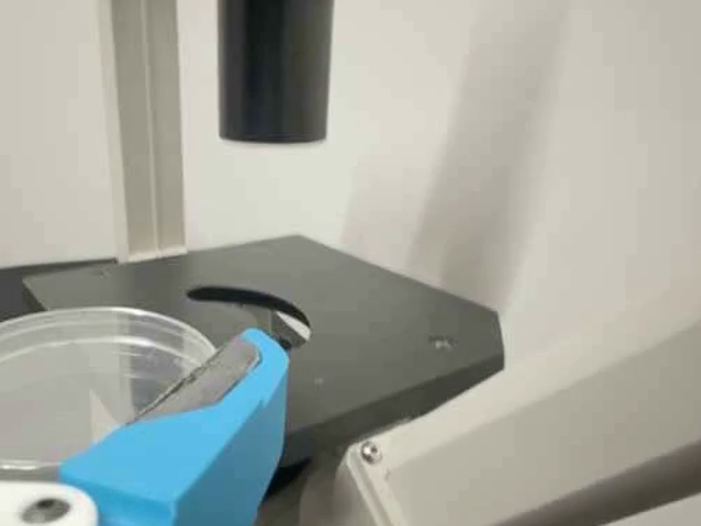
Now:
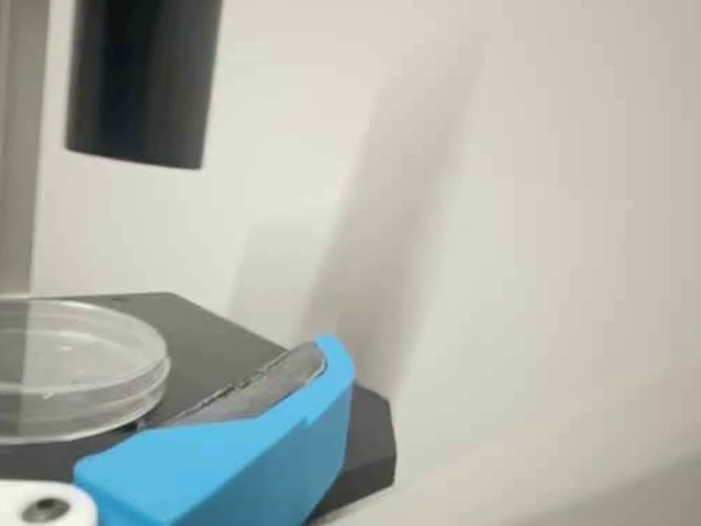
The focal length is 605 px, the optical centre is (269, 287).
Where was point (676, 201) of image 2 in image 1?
out of view
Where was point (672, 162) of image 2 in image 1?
out of view
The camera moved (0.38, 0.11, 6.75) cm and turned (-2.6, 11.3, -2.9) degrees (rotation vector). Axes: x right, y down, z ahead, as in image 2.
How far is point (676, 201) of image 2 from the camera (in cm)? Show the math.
Same point in image 1: out of view, so can't triangulate
Estimated depth ≈ 27.0 cm
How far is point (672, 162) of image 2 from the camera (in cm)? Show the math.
Same point in image 1: out of view, so can't triangulate
Estimated depth ≈ 26.8 cm
